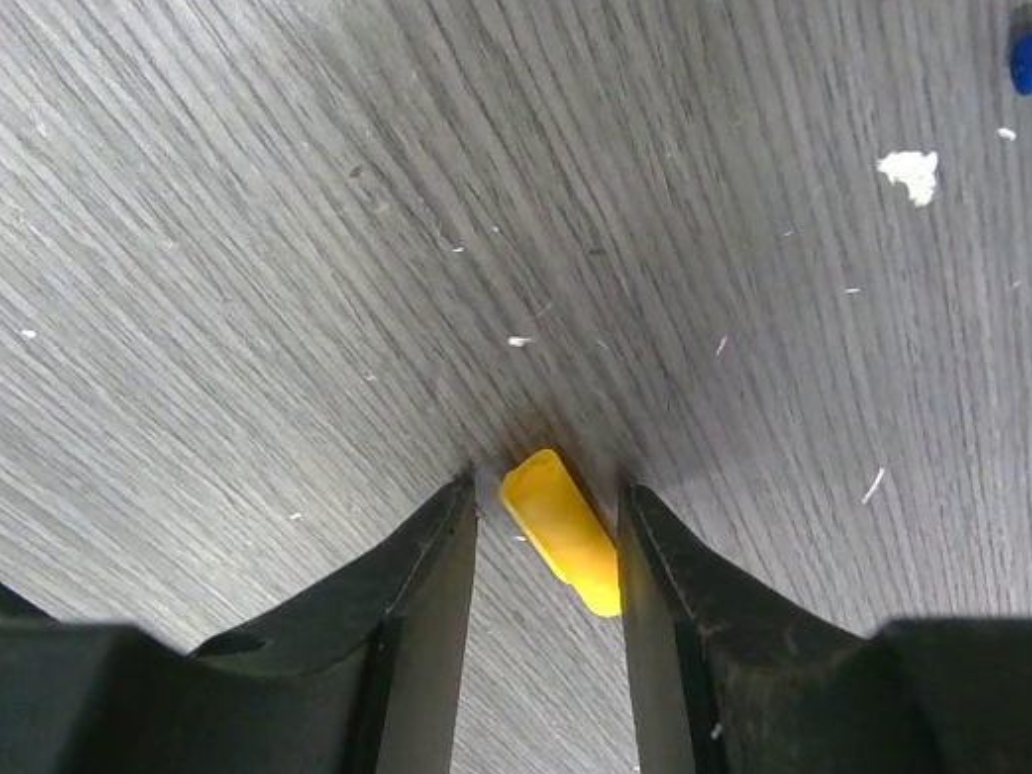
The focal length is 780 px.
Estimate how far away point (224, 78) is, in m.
0.098
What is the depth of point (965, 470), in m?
0.149
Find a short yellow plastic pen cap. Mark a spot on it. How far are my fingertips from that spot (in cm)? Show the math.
Where the fingertips would meet: pixel (544, 496), depth ≈ 14.9 cm
Short yellow plastic pen cap: pixel (567, 533), depth ≈ 14.5 cm
Ahead = object depth − fingertip depth = 14.5 − 14.9 = -0.4 cm
Right of the fingertips ≈ 0.4 cm
Down from the fingertips ≈ 0.7 cm
Straight-line distance = √(ahead² + right² + down²) = √((-0.4)² + 0.4² + 0.7²) = 0.9 cm
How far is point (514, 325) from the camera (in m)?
0.124
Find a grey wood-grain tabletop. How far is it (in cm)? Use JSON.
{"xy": [230, 216], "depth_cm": 11.1}
